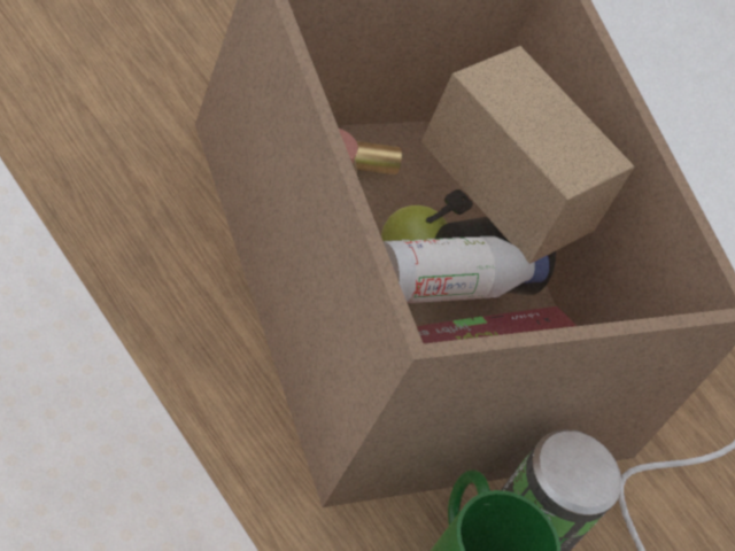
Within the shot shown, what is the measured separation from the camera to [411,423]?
3.718 ft

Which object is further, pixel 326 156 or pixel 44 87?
pixel 44 87

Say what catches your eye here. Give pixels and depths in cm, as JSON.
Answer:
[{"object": "can", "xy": [569, 482], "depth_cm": 116.6}, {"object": "bottle", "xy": [461, 268], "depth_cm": 122.6}, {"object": "key", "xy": [453, 204], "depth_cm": 135.4}, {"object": "mug", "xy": [494, 521], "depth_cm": 118.2}]

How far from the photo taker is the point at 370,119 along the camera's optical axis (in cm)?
147.4

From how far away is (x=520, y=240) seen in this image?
126.2 cm

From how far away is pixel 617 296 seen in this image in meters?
1.326

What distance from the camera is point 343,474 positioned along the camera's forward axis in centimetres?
117.3

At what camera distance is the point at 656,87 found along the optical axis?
6.141 ft

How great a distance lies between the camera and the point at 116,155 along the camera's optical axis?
1.361 m

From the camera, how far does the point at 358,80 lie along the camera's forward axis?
4.648ft

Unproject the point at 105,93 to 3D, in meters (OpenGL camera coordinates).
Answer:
(-0.241, 0.167, -1.400)

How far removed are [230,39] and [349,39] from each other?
11.4cm

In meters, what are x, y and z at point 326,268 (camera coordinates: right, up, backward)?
(-0.031, 0.006, -1.168)

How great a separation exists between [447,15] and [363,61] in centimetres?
8.7

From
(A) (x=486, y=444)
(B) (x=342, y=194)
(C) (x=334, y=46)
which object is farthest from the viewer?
(C) (x=334, y=46)

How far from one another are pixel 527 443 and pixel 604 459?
0.240 ft

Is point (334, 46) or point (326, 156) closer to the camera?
point (326, 156)

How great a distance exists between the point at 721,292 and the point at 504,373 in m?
0.205
